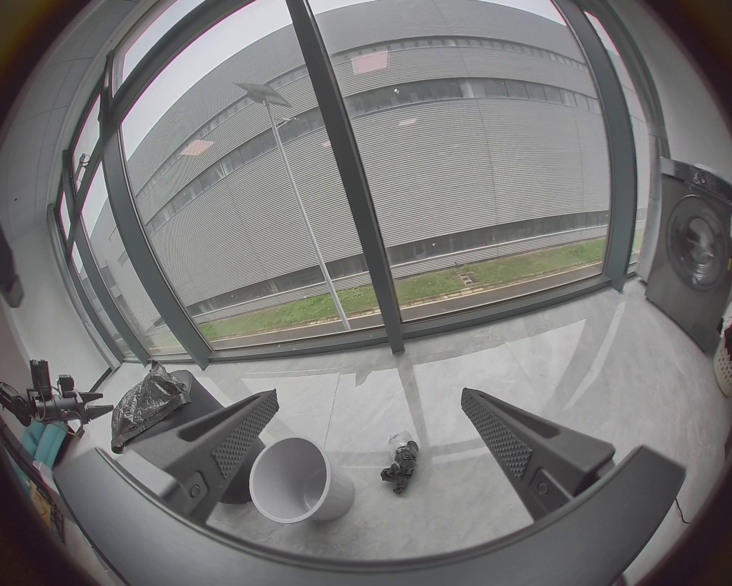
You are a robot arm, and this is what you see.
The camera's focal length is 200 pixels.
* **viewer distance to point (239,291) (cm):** 96.0
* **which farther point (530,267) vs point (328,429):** point (530,267)
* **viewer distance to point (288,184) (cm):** 68.3
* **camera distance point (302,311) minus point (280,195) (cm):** 28.2
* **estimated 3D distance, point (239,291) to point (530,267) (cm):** 149.1
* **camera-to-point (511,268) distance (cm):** 77.7
